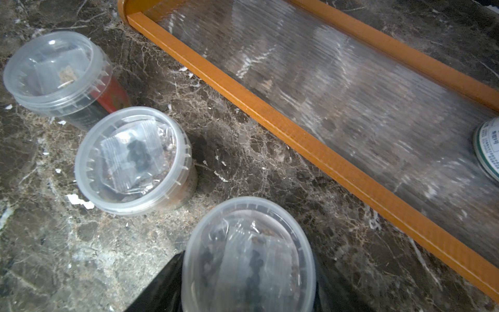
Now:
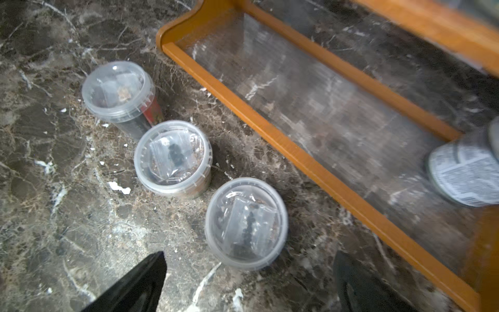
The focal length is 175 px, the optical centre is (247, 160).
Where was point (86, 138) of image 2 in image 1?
[38, 140]
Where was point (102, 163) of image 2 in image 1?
[58, 171]
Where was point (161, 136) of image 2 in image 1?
[118, 130]
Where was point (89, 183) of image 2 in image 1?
[41, 197]
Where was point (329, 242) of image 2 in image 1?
[353, 254]
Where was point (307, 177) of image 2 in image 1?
[320, 171]
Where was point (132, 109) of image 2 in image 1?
[77, 95]
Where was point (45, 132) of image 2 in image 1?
out of view
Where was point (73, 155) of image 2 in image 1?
[21, 163]
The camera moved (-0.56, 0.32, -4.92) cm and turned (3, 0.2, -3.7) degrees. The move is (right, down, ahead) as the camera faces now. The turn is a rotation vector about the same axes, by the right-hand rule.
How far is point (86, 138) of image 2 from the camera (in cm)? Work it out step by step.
Same point in image 1: (38, 140)
Lens distortion: small
Corrected for the turn = (38, 140) rotated by (-3, -0.2, 3.7) degrees = (39, 136)
Parallax in x = 39 - 86 = -47 px
Pixels from centre = 39 - 247 = -208 px
Depth = (focal length × move right - pixels from centre × move ahead) / parallax = (175 × (-0.56) - (-208) × (-4.92)) / (-47) = (-98 - 1023.36) / (-47) = -1121.36 / (-47) = 23.9 cm
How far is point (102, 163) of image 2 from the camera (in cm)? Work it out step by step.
Same point in image 1: (58, 171)
Lens distortion: small
Corrected for the turn = (58, 171) rotated by (-3, -0.2, 3.7) degrees = (56, 168)
Parallax in x = 56 - 102 = -46 px
Pixels from centre = 56 - 247 = -191 px
Depth = (focal length × move right - pixels from centre × move ahead) / parallax = (175 × (-0.56) - (-191) × (-4.92)) / (-46) = (-98 - 939.72) / (-46) = -1037.72 / (-46) = 22.6 cm
